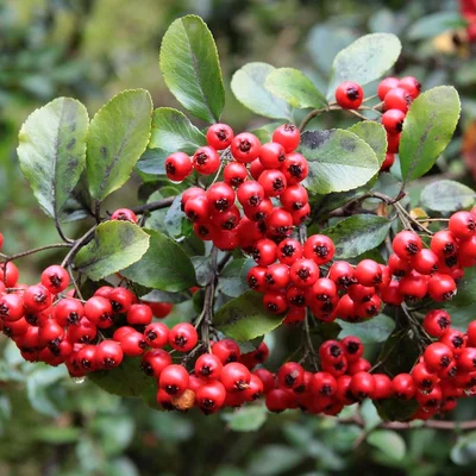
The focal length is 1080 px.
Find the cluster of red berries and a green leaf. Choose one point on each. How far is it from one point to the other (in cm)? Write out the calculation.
Cluster of red berries: at (368, 279), depth ≈ 30.1 cm
Green leaf: at (54, 151), depth ≈ 32.4 cm
Difference across the image ≈ 9.9 cm
Depth difference = 32.4 − 30.1 = 2.3 cm
Straight-line distance = √(difference across the image² + depth difference²) = √(9.9² + 2.3²) = 10.2 cm
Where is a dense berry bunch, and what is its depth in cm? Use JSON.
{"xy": [244, 187], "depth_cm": 29.4}
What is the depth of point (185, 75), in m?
0.329
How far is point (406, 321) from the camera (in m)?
0.348
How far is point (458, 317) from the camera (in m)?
0.354
